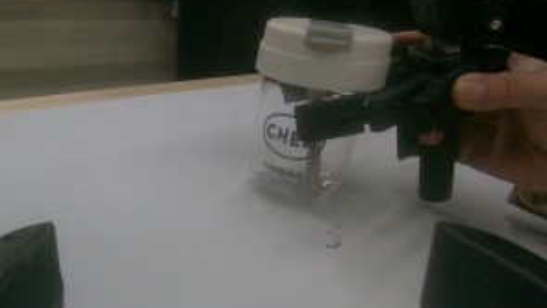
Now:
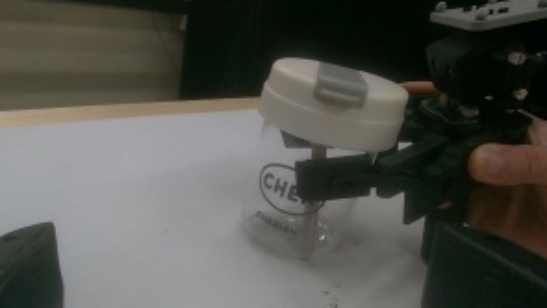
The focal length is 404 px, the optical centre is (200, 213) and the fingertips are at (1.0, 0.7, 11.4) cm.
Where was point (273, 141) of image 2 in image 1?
[273, 95]
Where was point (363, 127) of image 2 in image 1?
[353, 69]
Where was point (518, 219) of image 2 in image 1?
[503, 147]
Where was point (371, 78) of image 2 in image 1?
[358, 27]
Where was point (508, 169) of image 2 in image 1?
[489, 95]
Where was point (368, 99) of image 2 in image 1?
[354, 42]
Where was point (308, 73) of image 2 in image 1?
[299, 25]
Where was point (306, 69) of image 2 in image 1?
[298, 23]
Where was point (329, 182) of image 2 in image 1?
[326, 121]
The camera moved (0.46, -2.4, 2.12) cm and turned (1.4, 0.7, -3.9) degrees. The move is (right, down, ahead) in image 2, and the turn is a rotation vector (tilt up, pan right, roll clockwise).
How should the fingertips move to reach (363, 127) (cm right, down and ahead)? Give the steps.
In image 1: (353, 69)
Lens distortion: small
Without the rotation = (353, 69) rotated by (-1.4, -0.7, 3.9) degrees = (355, 91)
Disparity in y = 91 - 127 = -36 px
Pixels from centre = 91 - 213 = -122 px
Depth = (focal length * move down - pixels from centre * move ahead) / disparity = (404 * (-2.4) - (-122) * 2.12) / (-36) = (-969.6 - (-258.64)) / (-36) = -710.96 / (-36) = 19.7 cm
Right of the camera = (x - centre x) * depth / focal length = (363 - 200) * 19.7 / 404 = 7.9 cm
Down from the camera = (y - centre y) * depth / focal length = (127 - 213) * 19.7 / 404 = -4.2 cm
Offset = (right, down, depth) - fingertips = (7.9, -4.2, 19.7) - (1.0, 0.7, 11.4) = (6.9, -4.9, 8.3) cm
If I closed now, would that point be between the fingertips? no
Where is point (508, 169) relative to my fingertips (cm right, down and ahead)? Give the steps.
In image 1: (489, 95)
Lens distortion: small
Without the rotation = (489, 95) rotated by (-1.4, -0.7, 3.9) degrees = (487, 126)
Disparity in y = 126 - 169 = -43 px
Pixels from centre = 126 - 213 = -87 px
Depth = (focal length * move down - pixels from centre * move ahead) / disparity = (404 * (-2.4) - (-87) * 2.12) / (-43) = (-969.6 - (-184.44)) / (-43) = -785.16 / (-43) = 18.3 cm
Right of the camera = (x - centre x) * depth / focal length = (508 - 200) * 18.3 / 404 = 14.0 cm
Down from the camera = (y - centre y) * depth / focal length = (169 - 213) * 18.3 / 404 = -2.0 cm
Offset = (right, down, depth) - fingertips = (14.0, -2.0, 18.3) - (1.0, 0.7, 11.4) = (13.0, -2.7, 6.9) cm
If I closed now, would that point be between the fingertips? no
